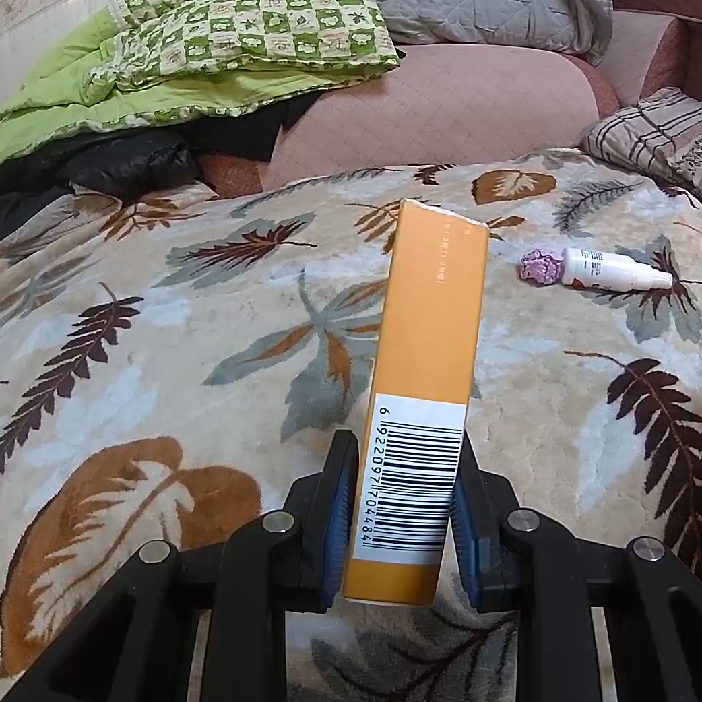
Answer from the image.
Which of these two is further from the camera: the leaf-print blanket located at [117, 380], the white tube located at [585, 267]?
(A) the white tube (B) the leaf-print blanket
(A) the white tube
Does the orange box located at [424, 368] measure wider than 5 cm across?
(A) No (B) Yes
(A) No
